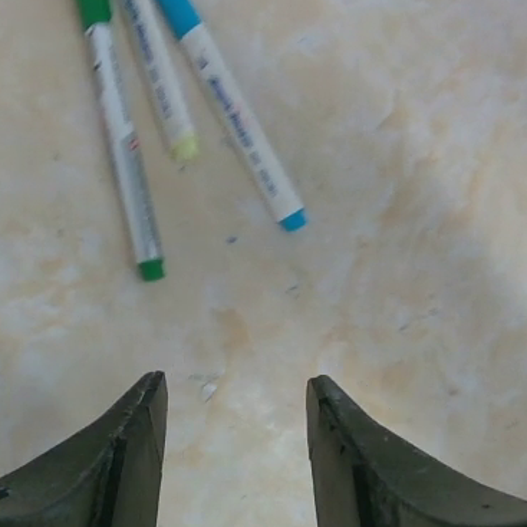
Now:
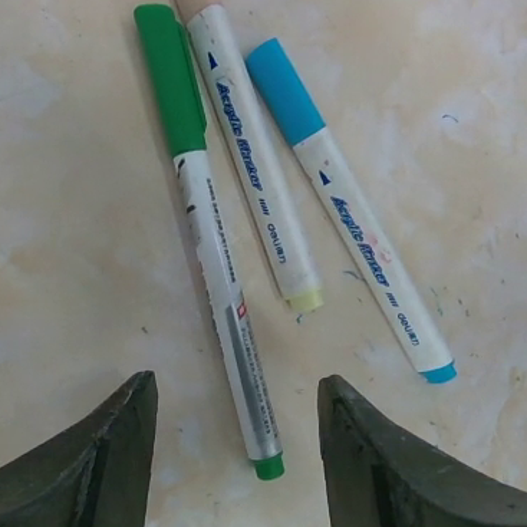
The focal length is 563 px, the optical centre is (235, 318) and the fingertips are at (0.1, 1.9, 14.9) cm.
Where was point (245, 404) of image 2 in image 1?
[134, 217]
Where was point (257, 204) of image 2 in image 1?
[149, 74]
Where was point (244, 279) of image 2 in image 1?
[137, 129]
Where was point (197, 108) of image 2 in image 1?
out of view
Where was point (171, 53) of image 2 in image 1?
out of view
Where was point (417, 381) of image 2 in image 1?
[278, 231]
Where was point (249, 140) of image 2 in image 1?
[143, 23]
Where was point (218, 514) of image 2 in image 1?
[110, 311]
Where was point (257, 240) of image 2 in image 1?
[148, 101]
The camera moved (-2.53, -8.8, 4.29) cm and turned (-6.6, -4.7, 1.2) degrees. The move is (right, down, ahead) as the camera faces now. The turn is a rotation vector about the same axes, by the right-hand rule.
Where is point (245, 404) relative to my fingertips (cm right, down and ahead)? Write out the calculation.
Same point in image 1: (134, 217)
Lens distortion: small
Without the rotation = (134, 217) rotated by (6.6, 4.7, -1.2) degrees = (176, 152)
Parallax in y = 152 - 404 = -252 px
Pixels from centre = 152 - 318 = -166 px
Depth = (focal length * move down - pixels from centre * move ahead) / parallax = (563 * (-8.8) - (-166) * 4.29) / (-252) = (-4954.4 - (-712.14)) / (-252) = -4242.26 / (-252) = 16.8 cm
Right of the camera = (x - centre x) * depth / focal length = (245 - 235) * 16.8 / 563 = 0.3 cm
Down from the camera = (y - centre y) * depth / focal length = (404 - 318) * 16.8 / 563 = 2.6 cm
Offset = (right, down, depth) - fingertips = (0.3, 2.6, 16.8) - (0.1, 1.9, 14.9) = (0.2, 0.7, 1.9) cm
Between the fingers? no
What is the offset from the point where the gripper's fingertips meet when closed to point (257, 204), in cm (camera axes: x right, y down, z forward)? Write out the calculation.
Same point in image 1: (149, 74)
Lens distortion: small
Without the rotation = (149, 74) rotated by (6.6, 4.7, -1.2) degrees = (186, -3)
Parallax in y = -3 - 204 = -207 px
Pixels from centre = -3 - 318 = -321 px
Depth = (focal length * move down - pixels from centre * move ahead) / parallax = (563 * (-8.8) - (-321) * 4.29) / (-207) = (-4954.4 - (-1377.09)) / (-207) = -3577.31 / (-207) = 17.3 cm
Right of the camera = (x - centre x) * depth / focal length = (257 - 235) * 17.3 / 563 = 0.7 cm
Down from the camera = (y - centre y) * depth / focal length = (204 - 318) * 17.3 / 563 = -3.5 cm
Offset = (right, down, depth) - fingertips = (0.7, -3.5, 17.3) - (0.1, 1.9, 14.9) = (0.6, -5.4, 2.4) cm
Between the fingers? no
